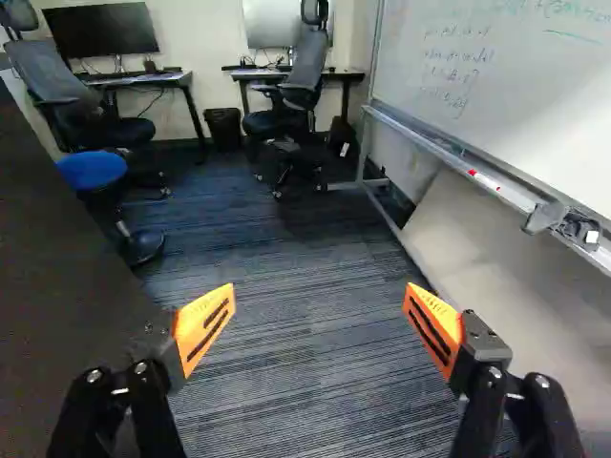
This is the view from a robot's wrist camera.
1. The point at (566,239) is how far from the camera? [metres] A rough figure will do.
Approximately 0.51 metres.
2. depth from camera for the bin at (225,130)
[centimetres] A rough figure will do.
Looks like 250 centimetres.
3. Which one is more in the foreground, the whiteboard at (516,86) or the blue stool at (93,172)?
the whiteboard
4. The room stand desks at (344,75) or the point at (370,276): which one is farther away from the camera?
The room stand desks at (344,75) is further.
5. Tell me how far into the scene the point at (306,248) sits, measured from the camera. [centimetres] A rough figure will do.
It's about 144 centimetres away.
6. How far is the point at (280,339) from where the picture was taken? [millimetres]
Looks like 1015 millimetres.
